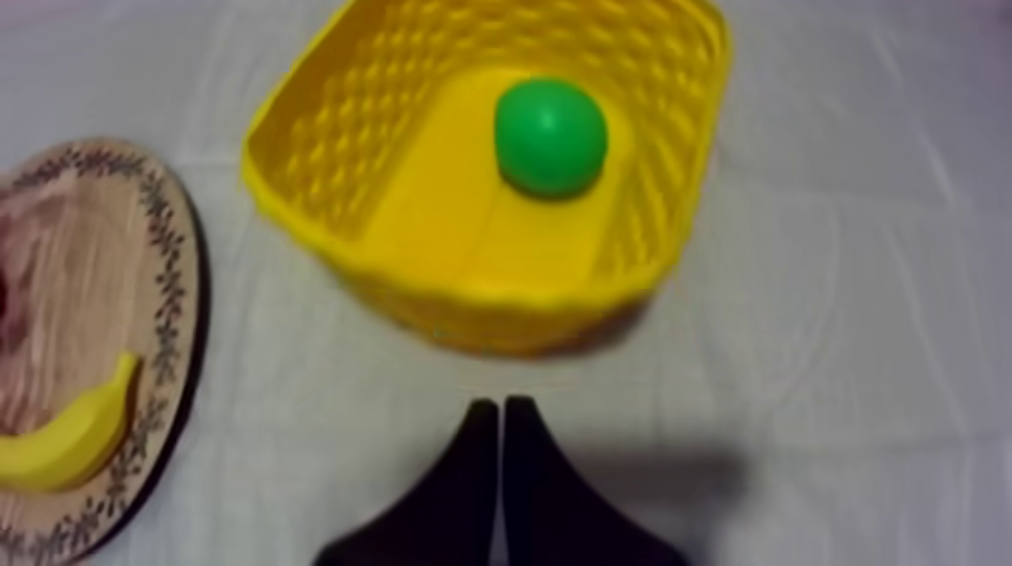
Comparing the yellow basket seen at [451, 286] and the banana seen at [70, 438], the more distant object is the banana.
The breadth of the green pear seen at [553, 134] is about 59 mm.
